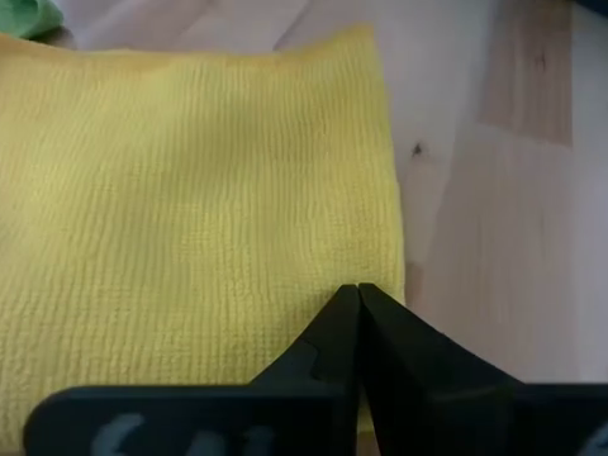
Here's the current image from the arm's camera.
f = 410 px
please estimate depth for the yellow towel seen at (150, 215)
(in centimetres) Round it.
11 centimeters
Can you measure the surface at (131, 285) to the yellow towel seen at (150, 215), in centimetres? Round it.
2 centimeters
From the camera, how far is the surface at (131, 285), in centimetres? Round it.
10 centimeters
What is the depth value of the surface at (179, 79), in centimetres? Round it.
14 centimeters
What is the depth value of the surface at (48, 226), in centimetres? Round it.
11 centimeters
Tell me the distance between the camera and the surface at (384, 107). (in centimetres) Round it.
14 centimeters
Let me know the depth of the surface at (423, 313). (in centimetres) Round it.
10 centimeters
